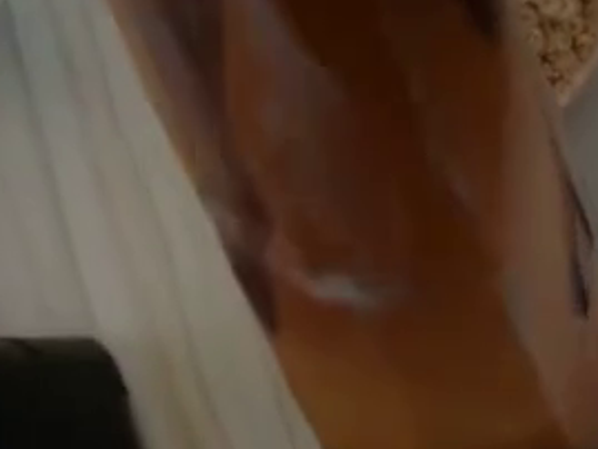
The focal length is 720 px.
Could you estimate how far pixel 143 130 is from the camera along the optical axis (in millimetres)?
467

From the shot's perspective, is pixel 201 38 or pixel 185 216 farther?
pixel 185 216

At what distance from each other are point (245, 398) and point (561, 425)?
0.37 metres

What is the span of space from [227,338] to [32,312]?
12.2cm

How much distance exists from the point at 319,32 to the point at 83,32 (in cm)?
47.3

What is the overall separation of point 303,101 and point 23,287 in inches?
17.75

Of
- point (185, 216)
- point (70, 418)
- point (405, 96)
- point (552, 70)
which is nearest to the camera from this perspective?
point (405, 96)

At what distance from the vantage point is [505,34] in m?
0.05

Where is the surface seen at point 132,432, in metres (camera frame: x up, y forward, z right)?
(-0.117, 0.425, -0.091)

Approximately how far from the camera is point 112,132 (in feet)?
1.55

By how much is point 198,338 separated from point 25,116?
179 mm

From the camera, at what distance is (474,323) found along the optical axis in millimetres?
54

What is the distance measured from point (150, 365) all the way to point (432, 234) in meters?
0.40

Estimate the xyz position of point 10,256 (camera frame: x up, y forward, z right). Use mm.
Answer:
(-21, 478, -167)

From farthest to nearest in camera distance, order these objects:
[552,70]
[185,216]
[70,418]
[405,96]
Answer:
[185,216], [70,418], [552,70], [405,96]

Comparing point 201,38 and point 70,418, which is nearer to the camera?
point 201,38

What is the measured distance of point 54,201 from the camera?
476 millimetres

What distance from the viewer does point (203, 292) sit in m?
0.43

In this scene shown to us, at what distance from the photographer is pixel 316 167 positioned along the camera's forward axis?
0.05 m

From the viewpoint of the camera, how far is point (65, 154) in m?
0.48

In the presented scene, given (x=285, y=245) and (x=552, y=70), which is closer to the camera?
(x=285, y=245)

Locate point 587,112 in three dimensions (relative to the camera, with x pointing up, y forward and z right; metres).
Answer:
(0.063, 0.376, 0.156)

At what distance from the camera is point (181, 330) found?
433 millimetres
